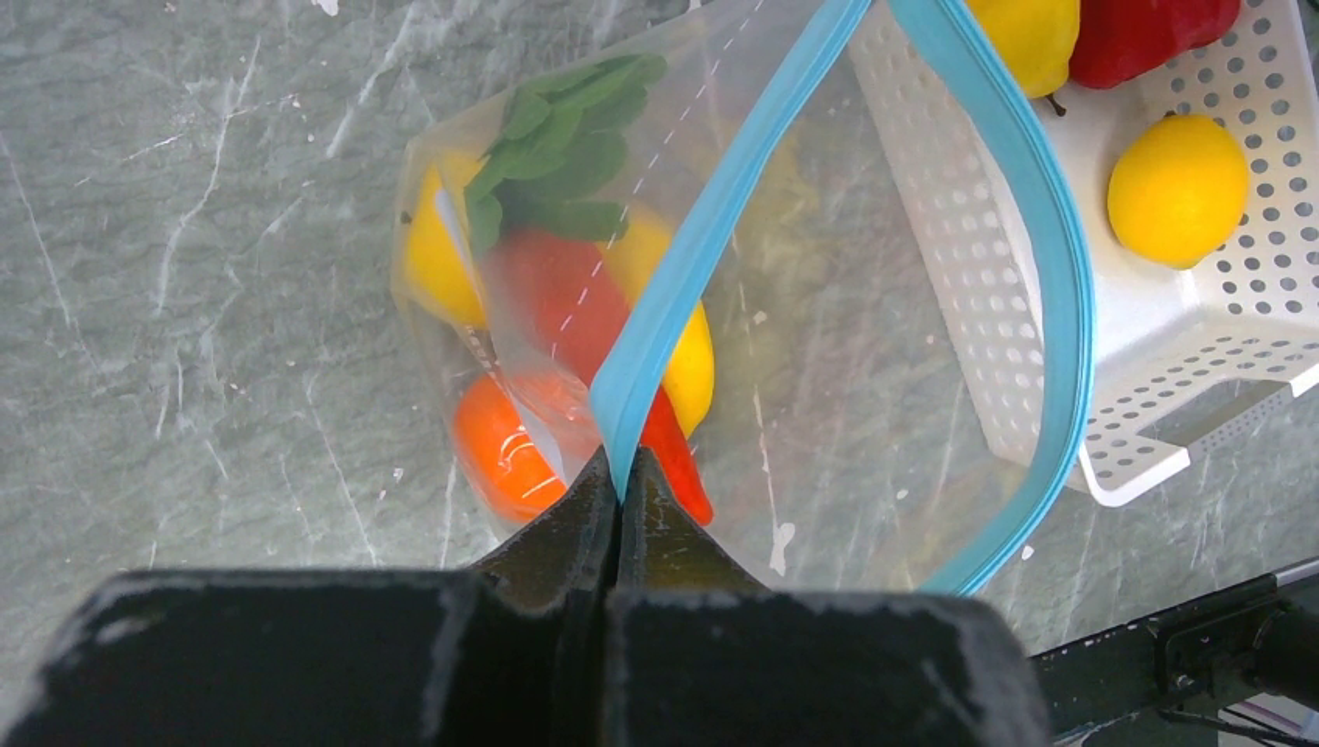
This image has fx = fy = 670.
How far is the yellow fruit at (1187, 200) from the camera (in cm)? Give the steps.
Real span ≈ 7.6 cm
Edges: (1132, 145), (1226, 239)
Span in the image = √((1226 − 1132)² + (239 − 145)²) = 133 px
Distance from the camera = focal length × real span / span in the image = 670 × 7.6 / 133 = 38.3 cm
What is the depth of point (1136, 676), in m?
0.47
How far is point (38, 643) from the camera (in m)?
0.30
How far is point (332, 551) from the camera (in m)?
0.33
